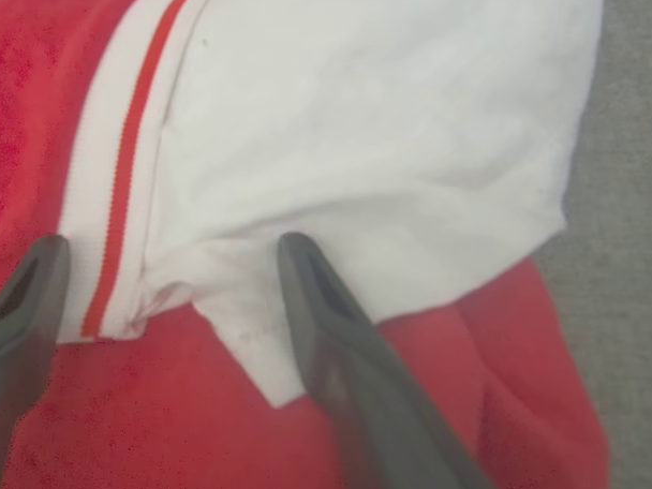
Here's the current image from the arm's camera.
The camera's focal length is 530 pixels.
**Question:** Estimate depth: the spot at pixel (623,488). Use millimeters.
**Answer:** Approx. 126 millimeters.

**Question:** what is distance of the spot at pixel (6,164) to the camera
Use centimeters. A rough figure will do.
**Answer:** Approx. 11 centimeters.

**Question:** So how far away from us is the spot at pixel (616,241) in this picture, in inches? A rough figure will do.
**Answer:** Approx. 6 inches.

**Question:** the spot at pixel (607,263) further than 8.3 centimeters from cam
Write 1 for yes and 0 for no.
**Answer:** 1

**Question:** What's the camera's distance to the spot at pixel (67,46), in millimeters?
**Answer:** Approx. 120 millimeters.

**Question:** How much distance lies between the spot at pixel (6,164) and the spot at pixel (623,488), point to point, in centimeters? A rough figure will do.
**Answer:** Approx. 15 centimeters.

